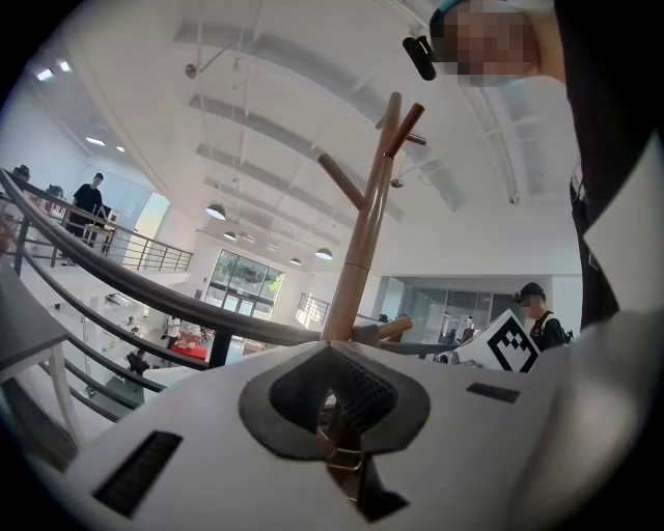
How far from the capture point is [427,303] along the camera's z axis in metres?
4.528

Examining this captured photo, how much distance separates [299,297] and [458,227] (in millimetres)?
5849

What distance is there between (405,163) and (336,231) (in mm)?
3189

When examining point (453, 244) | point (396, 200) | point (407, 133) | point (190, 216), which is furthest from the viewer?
point (190, 216)

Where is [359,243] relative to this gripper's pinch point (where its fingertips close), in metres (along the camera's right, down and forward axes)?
(0.024, -0.078, 0.067)

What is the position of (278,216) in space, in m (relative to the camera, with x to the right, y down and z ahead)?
(-1.703, -1.569, 4.786)

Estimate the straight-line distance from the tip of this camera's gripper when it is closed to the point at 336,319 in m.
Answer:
0.050

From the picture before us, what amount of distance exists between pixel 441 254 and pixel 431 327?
2.544 m

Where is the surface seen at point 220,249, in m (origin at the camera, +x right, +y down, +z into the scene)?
(-4.463, -0.619, 5.527)

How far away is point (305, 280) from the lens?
6.600 meters

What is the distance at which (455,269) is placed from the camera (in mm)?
2649

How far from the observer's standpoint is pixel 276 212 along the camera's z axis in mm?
4773

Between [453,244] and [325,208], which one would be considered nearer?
[453,244]

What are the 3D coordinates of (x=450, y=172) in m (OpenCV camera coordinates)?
(2.010, -1.556, 2.035)

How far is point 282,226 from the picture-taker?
18.210 ft

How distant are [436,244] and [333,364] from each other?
3.864 m

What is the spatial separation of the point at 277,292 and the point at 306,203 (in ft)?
12.660

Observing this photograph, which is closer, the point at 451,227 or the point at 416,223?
the point at 451,227

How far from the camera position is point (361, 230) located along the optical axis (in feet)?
0.593

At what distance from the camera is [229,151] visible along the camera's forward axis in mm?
2926

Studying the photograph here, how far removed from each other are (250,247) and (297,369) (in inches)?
268.54

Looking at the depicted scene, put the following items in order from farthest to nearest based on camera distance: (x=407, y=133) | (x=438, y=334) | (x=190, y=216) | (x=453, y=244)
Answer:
(x=190, y=216), (x=438, y=334), (x=453, y=244), (x=407, y=133)

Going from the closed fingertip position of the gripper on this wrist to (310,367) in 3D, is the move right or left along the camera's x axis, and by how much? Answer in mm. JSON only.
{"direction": "left", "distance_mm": 20}

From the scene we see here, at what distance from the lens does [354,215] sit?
4.285 meters

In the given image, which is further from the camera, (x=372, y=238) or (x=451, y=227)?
(x=451, y=227)

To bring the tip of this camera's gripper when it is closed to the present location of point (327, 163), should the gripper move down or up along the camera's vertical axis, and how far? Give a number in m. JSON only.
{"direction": "up", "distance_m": 0.181}

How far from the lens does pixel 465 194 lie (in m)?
2.266
